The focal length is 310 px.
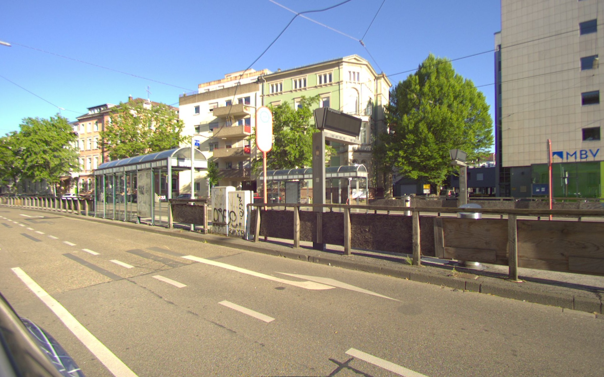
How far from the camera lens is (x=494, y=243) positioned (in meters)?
4.79

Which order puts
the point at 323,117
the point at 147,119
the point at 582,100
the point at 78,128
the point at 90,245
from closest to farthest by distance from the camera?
the point at 323,117
the point at 90,245
the point at 582,100
the point at 147,119
the point at 78,128

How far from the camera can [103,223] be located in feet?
47.5

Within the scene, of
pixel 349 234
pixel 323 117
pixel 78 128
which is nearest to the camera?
pixel 349 234

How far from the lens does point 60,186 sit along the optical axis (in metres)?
64.7

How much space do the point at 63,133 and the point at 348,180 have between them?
59.1 metres

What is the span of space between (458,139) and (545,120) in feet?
33.5

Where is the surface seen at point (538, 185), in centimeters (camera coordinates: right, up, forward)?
(2148, 18, 2794)

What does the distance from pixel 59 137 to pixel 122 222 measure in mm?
56163

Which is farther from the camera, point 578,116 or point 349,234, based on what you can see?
point 578,116

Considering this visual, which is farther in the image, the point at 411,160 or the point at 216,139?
the point at 216,139

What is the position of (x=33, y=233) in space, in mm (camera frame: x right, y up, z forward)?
(-9897, -1689, 11772)

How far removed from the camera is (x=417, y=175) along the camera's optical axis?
99.4ft

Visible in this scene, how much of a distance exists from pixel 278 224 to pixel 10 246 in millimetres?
7774

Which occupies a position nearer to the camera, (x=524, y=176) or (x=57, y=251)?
(x=57, y=251)

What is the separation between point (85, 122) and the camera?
197 ft

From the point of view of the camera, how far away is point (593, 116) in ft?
95.5

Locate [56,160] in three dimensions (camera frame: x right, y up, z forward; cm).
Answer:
(-4081, 453, 5317)

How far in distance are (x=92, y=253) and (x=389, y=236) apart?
22.9ft

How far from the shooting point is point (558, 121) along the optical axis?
30740 mm

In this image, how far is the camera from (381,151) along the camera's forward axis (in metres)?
33.1

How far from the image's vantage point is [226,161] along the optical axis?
43.3 metres

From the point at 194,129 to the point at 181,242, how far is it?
4030cm
